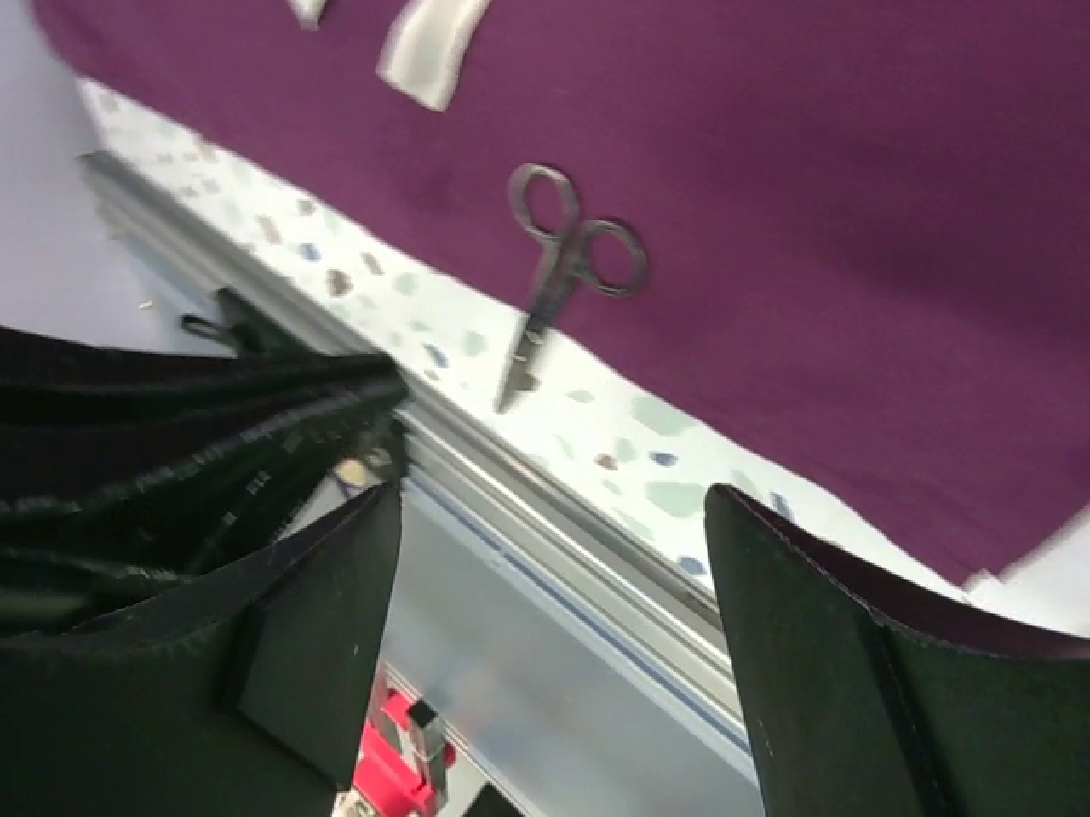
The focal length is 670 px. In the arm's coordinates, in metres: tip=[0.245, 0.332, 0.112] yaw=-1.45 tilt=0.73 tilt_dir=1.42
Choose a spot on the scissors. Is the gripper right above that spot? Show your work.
Scissors: pixel (566, 264)
Going straight down, the gripper lands at: (762, 321)
Offset right in the image ≈ -0.077 m
Offset up in the image ≈ -0.006 m (measured in the arm's xy plane; from this camera angle, the point appears above the landing spot)
Image right, in the arm's axes = (cos(yaw), sin(yaw)) = (cos(-1.45), sin(-1.45)) = (0.121, -0.993)
Image up, in the arm's axes = (-sin(yaw), cos(yaw)) = (0.993, 0.121)
Move = offset right × image right + offset up × image up = -0.077 × (0.121, -0.993) + (-0.006) × (0.993, 0.121) = (-0.015, 0.076) m
Goal = tip + move = (0.245, 0.332) + (-0.015, 0.076) = (0.230, 0.408) m
Distance to move = √((-0.015)² + 0.076²) = 0.077 m
Lined up (within 0.02 m)? 0.077 ≥ 0.02, so no
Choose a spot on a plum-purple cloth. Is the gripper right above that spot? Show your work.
Plum-purple cloth: pixel (849, 179)
Going straight down, the gripper lands at: (762, 321)
Offset right in the image ≈ 0.014 m
Offset up in the image ≈ 0.048 m
Image right, in the arm's axes = (cos(yaw), sin(yaw)) = (cos(-1.45), sin(-1.45)) = (0.121, -0.993)
Image up, in the arm's axes = (-sin(yaw), cos(yaw)) = (0.993, 0.121)
Move = offset right × image right + offset up × image up = 0.014 × (0.121, -0.993) + 0.048 × (0.993, 0.121) = (0.049, -0.008) m
Goal = tip + move = (0.245, 0.332) + (0.049, -0.008) = (0.294, 0.324) m
Distance to move = √(0.049² + (-0.008)²) = 0.050 m
Lined up (within 0.02 m)? 0.050 ≥ 0.02, so no
